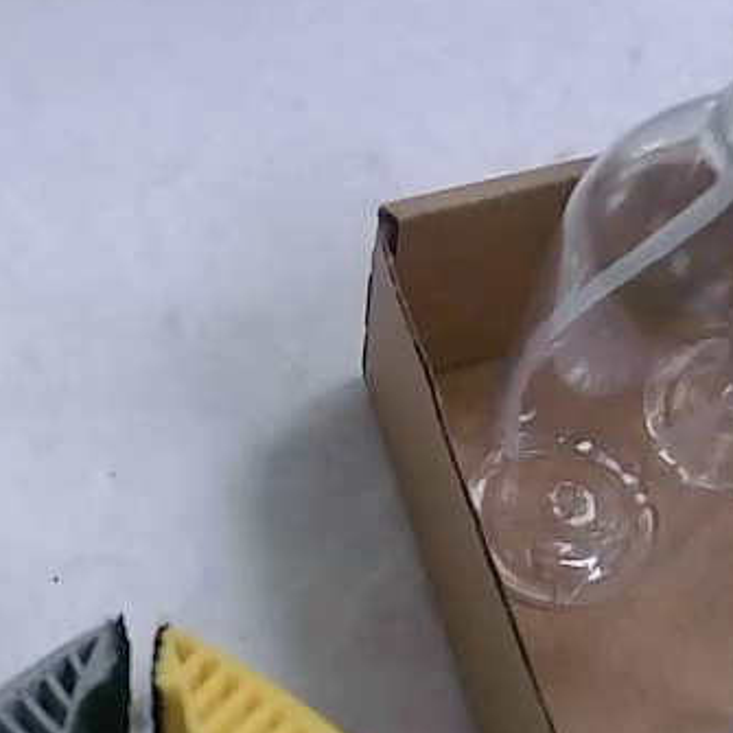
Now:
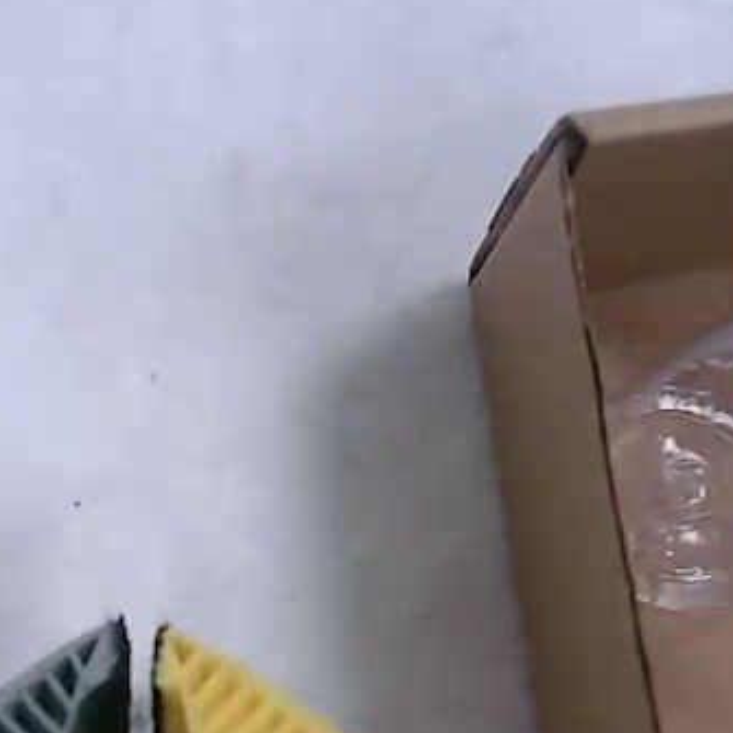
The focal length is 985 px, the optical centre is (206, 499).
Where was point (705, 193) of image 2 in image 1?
[513, 263]
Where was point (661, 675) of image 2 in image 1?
[574, 664]
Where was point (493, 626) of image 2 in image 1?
[421, 642]
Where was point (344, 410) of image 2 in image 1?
[273, 482]
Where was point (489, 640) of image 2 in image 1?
[419, 653]
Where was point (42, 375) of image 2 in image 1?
[22, 483]
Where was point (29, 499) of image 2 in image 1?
[15, 582]
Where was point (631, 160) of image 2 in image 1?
[438, 236]
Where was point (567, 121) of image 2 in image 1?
[383, 210]
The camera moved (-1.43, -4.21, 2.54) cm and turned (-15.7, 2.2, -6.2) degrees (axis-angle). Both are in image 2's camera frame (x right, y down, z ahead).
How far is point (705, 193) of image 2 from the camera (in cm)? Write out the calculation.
Same point in image 1: (513, 263)
Lens distortion: small
Corrected for the turn = (513, 263) rotated by (15.7, -2.2, 6.2) degrees = (544, -7)
Shift in y = -7 − 193 = -200 px
Pixels from centre = -7 − 499 = -506 px
Depth = (focal length × move down − pixels from centre × move ahead) ÷ shift = (985 × (-4.21) − (-506) × 2.54) ÷ (-200) = (-4146.85 − (-1285.24)) ÷ (-200) = -2861.61 ÷ (-200) = 14.3 cm
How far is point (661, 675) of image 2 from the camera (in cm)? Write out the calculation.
Same point in image 1: (574, 664)
Lens distortion: small
Corrected for the turn = (574, 664) rotated by (15.7, -2.2, 6.2) degrees = (522, 428)
Shift in y = 428 − 675 = -247 px
Pixels from centre = 428 − 499 = -71 px
Depth = (focal length × move down − pixels from centre × move ahead) ÷ shift = (985 × (-4.21) − (-71) × 2.54) ÷ (-247) = (-4146.85 − (-180.34)) ÷ (-247) = -3966.51 ÷ (-247) = 16.1 cm
